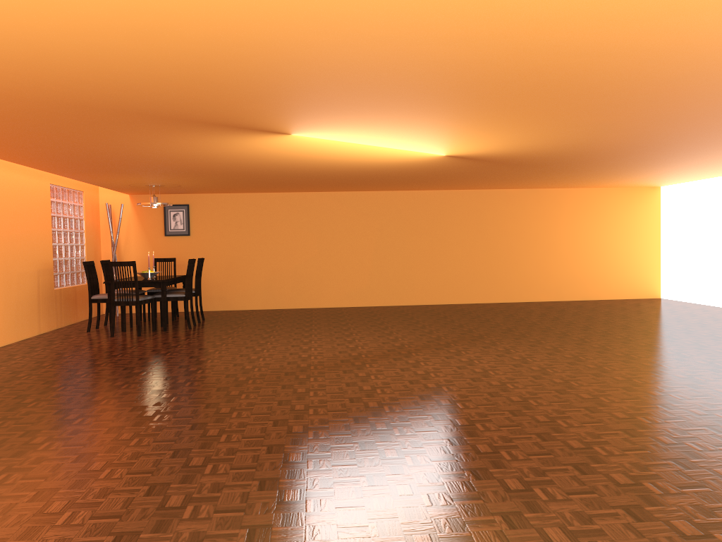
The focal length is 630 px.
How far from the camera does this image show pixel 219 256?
916cm

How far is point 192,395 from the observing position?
391 cm

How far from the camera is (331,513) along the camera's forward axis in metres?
2.15

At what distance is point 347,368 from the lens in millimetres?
4685

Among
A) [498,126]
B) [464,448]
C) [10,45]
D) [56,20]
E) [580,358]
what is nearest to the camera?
[56,20]

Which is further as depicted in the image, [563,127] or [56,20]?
[563,127]

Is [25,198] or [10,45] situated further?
[25,198]

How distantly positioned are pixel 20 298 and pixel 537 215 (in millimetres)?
6983

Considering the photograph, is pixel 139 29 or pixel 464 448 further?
pixel 464 448

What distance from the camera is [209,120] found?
3900 mm

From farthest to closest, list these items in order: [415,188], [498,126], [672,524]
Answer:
[415,188], [498,126], [672,524]

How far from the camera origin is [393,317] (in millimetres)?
7902

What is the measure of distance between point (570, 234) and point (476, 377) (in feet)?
19.5

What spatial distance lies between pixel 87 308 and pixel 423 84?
267 inches

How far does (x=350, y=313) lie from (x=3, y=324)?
4063 millimetres

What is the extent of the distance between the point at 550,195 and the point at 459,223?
4.78 feet

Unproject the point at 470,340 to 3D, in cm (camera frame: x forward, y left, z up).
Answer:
(588, -103, -65)

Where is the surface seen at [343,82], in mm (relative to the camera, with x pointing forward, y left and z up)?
(3058, 84, 922)

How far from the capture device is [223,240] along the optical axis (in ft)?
30.0

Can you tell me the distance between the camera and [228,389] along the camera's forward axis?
4.07m

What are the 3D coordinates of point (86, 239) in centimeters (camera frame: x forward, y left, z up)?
(845, 371, 42)

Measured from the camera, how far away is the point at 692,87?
3.31 metres

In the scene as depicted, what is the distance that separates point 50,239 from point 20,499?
564cm
